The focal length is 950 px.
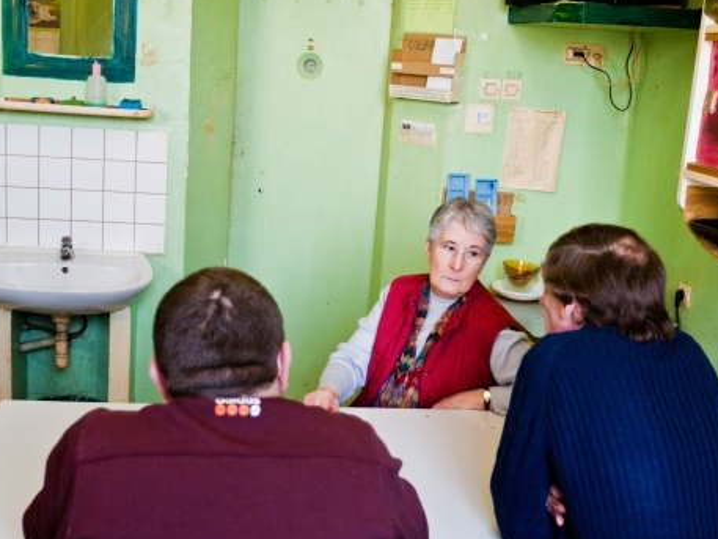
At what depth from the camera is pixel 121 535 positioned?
1.30 m

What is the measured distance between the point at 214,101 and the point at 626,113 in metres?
1.77

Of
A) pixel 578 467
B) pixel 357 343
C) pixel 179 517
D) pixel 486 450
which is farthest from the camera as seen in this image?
pixel 357 343

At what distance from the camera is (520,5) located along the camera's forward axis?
387 cm

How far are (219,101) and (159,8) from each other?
609 millimetres

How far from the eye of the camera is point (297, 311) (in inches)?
179

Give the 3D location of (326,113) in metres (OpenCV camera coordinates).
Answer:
(-0.15, -0.71, 4.34)

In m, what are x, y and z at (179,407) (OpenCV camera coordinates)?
(-0.26, 0.20, 1.38)

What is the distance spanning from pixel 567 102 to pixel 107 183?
1.97 m

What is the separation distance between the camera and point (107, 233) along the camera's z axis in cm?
372

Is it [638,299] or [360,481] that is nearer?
[360,481]

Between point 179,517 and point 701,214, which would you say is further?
point 701,214

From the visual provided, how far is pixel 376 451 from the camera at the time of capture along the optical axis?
4.69ft

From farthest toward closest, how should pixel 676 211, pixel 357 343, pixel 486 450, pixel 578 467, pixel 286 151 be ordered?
pixel 286 151 → pixel 676 211 → pixel 357 343 → pixel 486 450 → pixel 578 467

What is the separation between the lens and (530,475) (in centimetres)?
181

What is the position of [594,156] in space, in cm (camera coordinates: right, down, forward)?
(103, -50, 420)

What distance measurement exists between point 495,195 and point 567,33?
0.75 m

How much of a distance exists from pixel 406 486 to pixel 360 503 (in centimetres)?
18

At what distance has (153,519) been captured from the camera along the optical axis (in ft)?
4.25

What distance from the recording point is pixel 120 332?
3663 millimetres

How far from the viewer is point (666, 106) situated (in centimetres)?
381

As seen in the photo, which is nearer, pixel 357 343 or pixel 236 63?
pixel 357 343

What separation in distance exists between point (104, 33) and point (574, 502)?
2.62 metres
